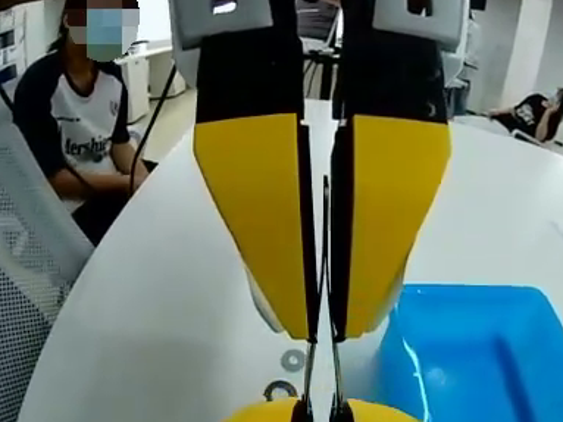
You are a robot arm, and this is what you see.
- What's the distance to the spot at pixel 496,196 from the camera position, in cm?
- That's 37.3 cm.
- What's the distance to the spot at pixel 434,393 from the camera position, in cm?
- That's 14.9 cm.
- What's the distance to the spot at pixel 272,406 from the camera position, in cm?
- That's 8.6 cm.
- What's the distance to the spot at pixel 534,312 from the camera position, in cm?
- That's 15.1 cm.
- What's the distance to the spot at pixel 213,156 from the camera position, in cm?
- That's 6.0 cm.
